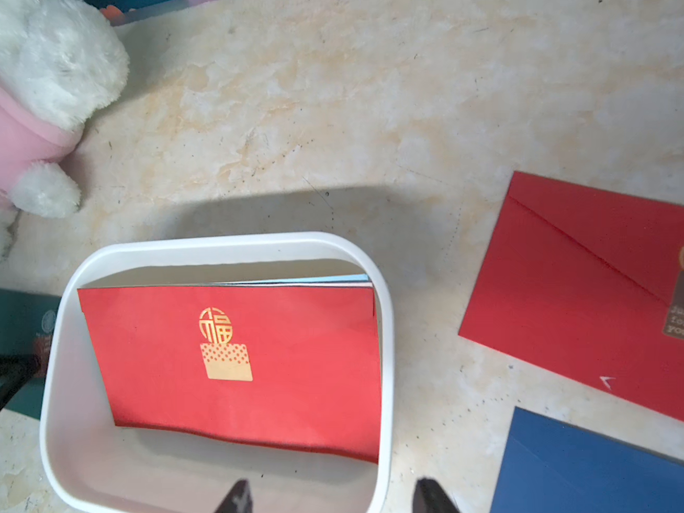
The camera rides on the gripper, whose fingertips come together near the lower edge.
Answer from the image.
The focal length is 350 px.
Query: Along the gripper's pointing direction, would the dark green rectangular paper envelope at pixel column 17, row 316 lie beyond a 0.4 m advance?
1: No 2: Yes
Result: 1
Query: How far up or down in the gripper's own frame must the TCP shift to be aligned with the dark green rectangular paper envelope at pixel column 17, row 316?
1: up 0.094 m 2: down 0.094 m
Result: 2
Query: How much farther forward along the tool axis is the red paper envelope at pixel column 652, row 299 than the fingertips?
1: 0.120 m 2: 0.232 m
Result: 1
